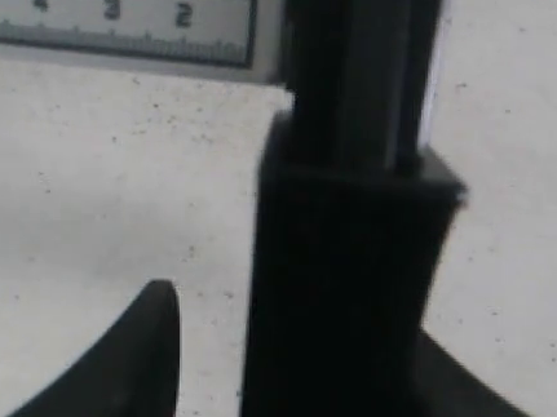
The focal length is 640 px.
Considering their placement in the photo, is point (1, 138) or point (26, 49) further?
point (1, 138)

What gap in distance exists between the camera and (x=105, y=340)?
0.093 meters

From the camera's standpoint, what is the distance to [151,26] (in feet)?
0.275

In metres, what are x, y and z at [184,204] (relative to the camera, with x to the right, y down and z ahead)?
(-0.020, -0.001, 0.135)

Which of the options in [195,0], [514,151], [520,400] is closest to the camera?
[195,0]

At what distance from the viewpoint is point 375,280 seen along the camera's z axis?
7.1 cm

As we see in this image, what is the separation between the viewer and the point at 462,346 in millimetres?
143

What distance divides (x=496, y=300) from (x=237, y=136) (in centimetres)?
6.5

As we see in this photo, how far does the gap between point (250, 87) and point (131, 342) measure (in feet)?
0.182

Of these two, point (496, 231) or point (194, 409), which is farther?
point (194, 409)

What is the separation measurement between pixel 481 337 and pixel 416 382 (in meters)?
0.063

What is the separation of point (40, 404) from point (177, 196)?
63 millimetres

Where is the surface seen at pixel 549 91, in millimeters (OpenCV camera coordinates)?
(51, -22, 120)

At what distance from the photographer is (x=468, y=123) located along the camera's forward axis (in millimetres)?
123

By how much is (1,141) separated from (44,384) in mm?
61

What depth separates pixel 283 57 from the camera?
0.084 meters

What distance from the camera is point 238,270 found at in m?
0.141

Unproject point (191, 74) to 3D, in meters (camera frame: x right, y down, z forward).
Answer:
(-0.012, -0.019, 0.086)

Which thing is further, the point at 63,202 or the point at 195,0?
the point at 63,202

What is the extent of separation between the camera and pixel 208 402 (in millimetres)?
155

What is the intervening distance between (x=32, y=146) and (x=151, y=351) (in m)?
0.062

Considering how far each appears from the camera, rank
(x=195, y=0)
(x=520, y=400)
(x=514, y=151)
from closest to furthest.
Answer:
(x=195, y=0) → (x=514, y=151) → (x=520, y=400)

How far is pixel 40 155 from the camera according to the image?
5.25 inches
